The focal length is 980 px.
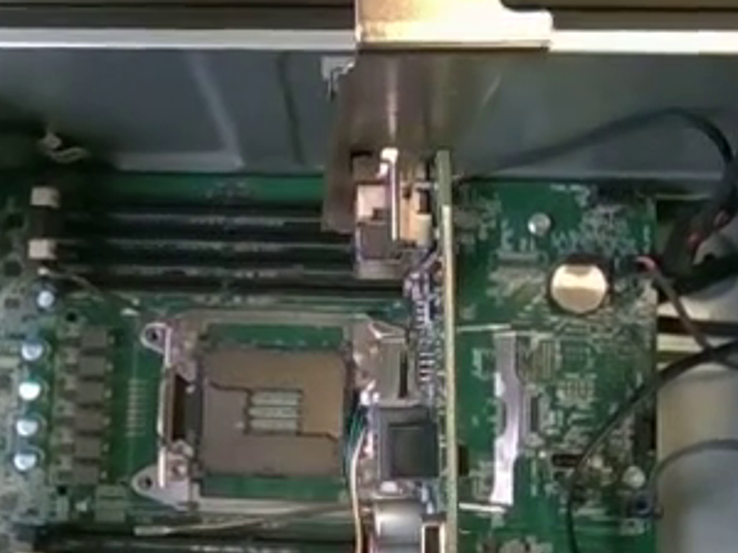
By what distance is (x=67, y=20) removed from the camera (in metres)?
0.229

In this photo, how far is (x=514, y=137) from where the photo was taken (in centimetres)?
32.8

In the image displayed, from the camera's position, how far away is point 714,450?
376 mm

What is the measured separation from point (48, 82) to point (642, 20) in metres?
0.159

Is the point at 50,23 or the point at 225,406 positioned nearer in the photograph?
the point at 50,23

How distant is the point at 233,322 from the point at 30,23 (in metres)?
0.162

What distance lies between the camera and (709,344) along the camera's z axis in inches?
14.14

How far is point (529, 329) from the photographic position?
370mm

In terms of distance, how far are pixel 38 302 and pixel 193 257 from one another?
6.3 cm

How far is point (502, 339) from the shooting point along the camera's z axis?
320 millimetres

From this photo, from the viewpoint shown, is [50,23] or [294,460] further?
[294,460]

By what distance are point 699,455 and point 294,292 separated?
0.545 ft

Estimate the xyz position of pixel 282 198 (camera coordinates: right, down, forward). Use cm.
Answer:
(-3.4, -3.0, 37.6)

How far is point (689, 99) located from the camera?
0.280 m

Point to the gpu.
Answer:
[438, 349]

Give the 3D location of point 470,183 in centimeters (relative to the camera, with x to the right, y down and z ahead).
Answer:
(3.8, -3.5, 37.9)

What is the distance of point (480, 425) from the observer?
364mm
